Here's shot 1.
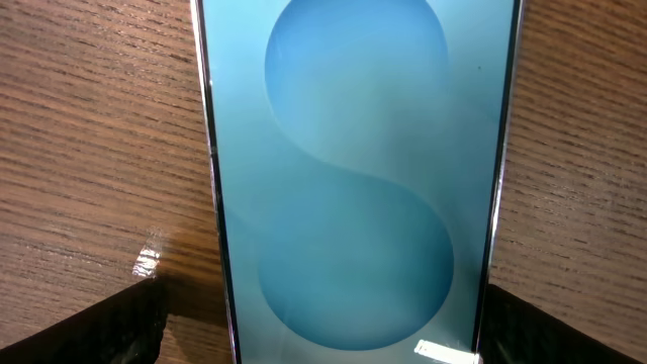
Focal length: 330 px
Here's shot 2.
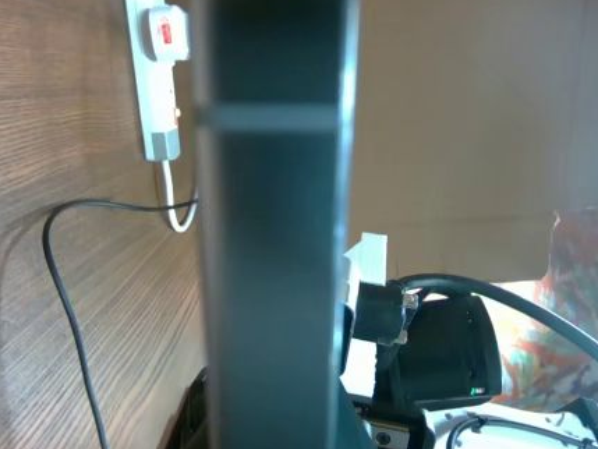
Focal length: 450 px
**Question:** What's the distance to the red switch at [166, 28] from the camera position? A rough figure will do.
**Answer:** 407 mm

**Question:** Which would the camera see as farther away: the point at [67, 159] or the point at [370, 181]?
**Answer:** the point at [370, 181]

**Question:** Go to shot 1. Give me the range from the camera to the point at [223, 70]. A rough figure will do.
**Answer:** 76 mm

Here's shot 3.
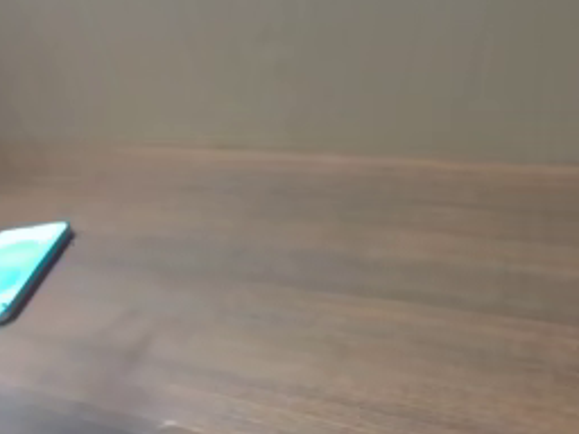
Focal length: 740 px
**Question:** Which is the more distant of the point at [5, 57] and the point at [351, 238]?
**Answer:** the point at [5, 57]

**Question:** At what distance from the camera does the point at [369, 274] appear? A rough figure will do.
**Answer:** 502 mm

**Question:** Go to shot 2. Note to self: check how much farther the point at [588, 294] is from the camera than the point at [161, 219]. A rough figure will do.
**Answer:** 2021 mm

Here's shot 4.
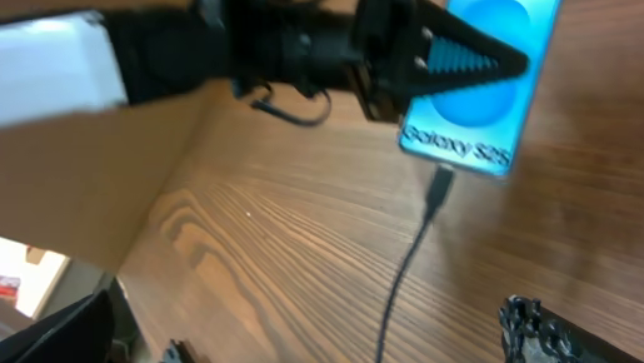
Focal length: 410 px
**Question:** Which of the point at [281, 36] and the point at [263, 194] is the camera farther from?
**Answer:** the point at [263, 194]

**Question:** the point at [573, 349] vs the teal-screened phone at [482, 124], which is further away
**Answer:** the teal-screened phone at [482, 124]

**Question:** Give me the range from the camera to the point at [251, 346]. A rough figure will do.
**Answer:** 466 mm

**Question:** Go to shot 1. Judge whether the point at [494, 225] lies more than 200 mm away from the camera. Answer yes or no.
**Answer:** no

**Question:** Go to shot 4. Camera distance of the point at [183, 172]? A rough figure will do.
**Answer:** 849 mm

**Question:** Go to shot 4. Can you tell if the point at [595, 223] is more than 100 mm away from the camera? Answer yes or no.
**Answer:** yes

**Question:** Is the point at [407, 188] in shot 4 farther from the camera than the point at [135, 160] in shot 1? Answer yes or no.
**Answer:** yes

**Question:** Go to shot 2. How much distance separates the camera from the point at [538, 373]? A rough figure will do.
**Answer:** 2778 mm

